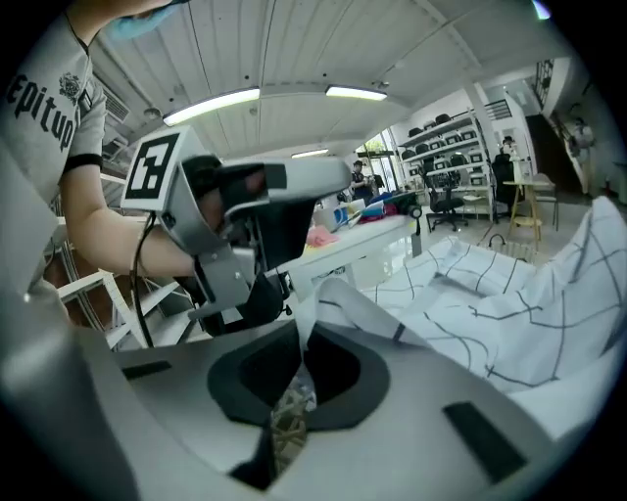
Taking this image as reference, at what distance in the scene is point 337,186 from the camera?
4.46 inches

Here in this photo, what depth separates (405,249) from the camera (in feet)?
6.325

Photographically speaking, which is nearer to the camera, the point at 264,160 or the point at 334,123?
the point at 264,160

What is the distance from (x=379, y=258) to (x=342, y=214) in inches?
65.35

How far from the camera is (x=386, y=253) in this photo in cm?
199.9

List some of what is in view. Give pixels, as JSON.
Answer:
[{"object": "tablecloth", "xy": [338, 303]}, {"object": "cloth", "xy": [509, 313]}]

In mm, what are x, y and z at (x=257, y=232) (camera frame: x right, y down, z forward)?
(-44, -19, 140)

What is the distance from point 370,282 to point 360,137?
16.218 feet

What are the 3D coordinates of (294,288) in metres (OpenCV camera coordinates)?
(-0.023, 0.097, 0.388)

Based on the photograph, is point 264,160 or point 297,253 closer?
point 264,160

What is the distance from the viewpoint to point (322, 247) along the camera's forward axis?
391 millimetres

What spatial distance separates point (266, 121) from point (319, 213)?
3304 millimetres

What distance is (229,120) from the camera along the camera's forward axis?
2019 mm

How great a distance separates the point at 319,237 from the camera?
0.403 meters

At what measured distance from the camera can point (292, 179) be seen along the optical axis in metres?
0.103

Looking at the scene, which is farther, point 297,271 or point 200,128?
point 200,128

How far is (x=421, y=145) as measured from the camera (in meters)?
2.339

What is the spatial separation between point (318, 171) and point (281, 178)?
3.0 cm
